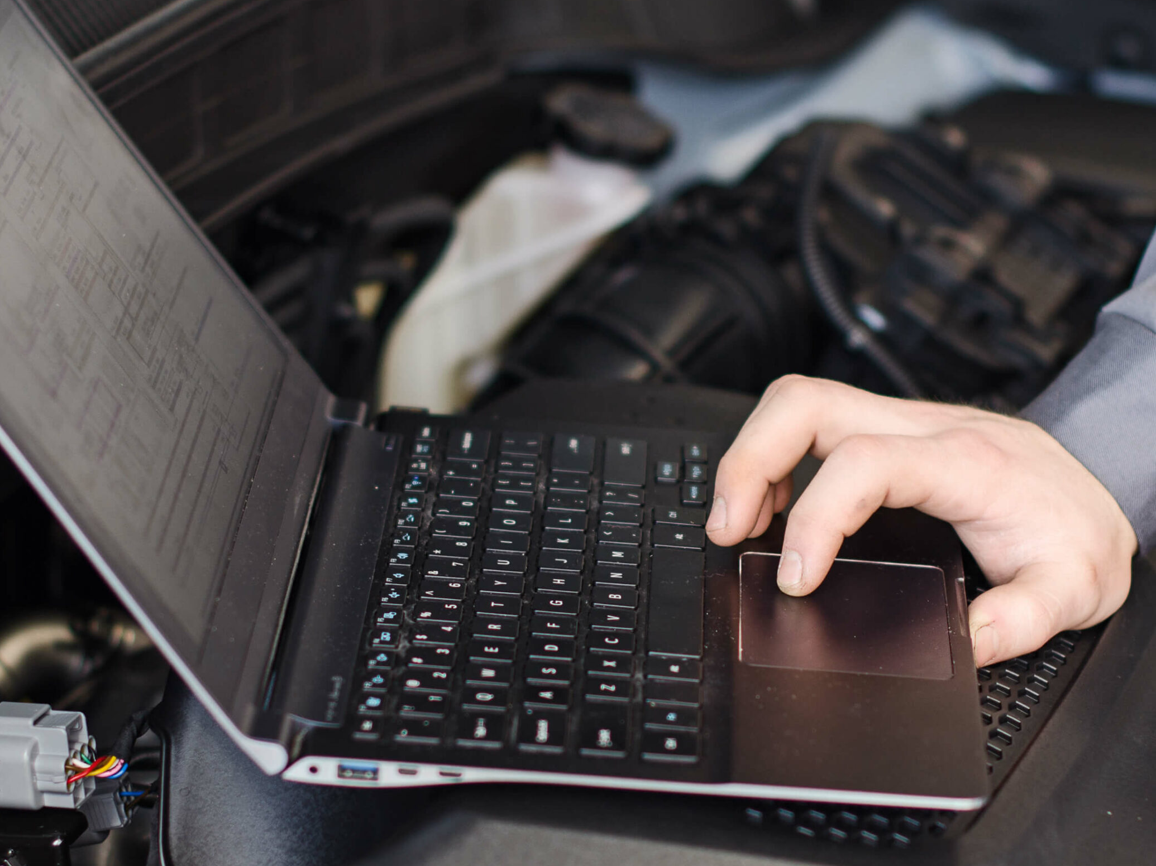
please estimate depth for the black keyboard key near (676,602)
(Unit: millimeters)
Somewhere near 638mm.
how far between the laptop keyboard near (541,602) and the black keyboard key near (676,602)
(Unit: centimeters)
Roughly 4.3cm.
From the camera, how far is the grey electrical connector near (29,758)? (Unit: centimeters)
59.9cm from the camera.
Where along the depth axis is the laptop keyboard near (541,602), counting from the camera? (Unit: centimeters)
Its depth is about 63.4cm.
